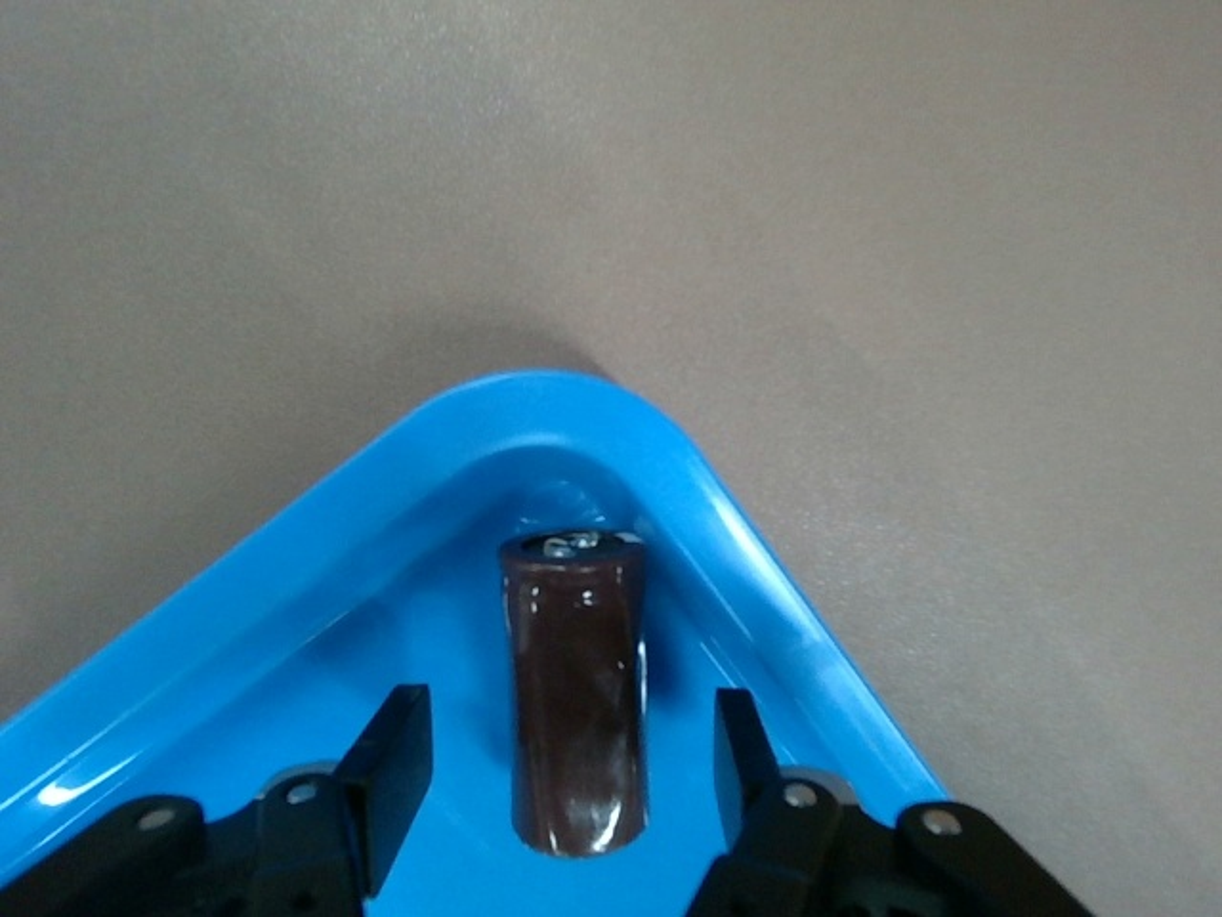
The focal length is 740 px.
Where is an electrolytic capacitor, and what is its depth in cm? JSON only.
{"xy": [575, 583], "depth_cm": 13.2}
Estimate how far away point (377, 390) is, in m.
0.16
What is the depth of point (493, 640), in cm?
16.1
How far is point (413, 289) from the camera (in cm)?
15.5
